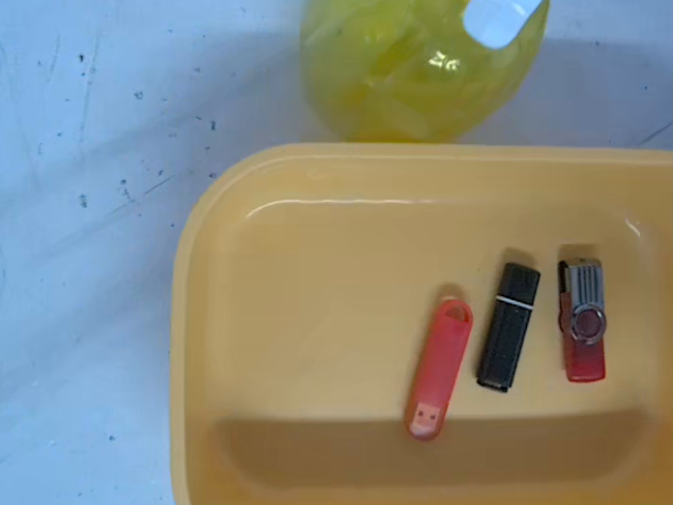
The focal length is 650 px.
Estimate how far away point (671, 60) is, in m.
0.327
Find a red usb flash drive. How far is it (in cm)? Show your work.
Pixel: (438, 369)
Opposite edges: (418, 438), (458, 299)
Size in the image = √((458 − 418)² + (438 − 299)²) = 145 px
Actual size ≈ 6.5 cm
Distance from the camera = focal length × actual size / size in the image = 650 × 6.5 / 145 = 29.1 cm
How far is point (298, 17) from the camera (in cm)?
31.2
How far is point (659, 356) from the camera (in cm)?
32.3
